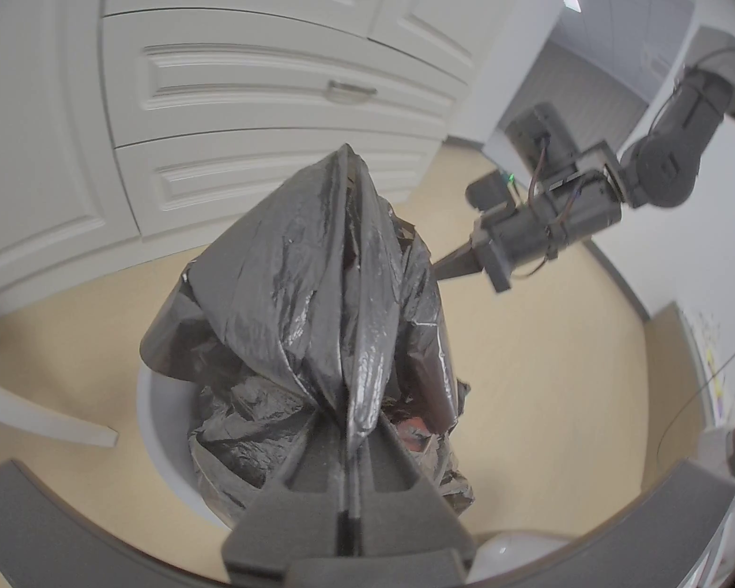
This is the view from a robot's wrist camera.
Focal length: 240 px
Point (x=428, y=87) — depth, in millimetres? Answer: 450
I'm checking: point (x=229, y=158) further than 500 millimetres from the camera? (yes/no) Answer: no
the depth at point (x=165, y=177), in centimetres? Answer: 29.4
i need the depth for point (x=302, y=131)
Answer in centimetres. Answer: 39.0
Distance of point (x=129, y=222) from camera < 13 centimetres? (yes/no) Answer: no
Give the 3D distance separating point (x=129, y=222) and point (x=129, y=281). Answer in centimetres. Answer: 12.9
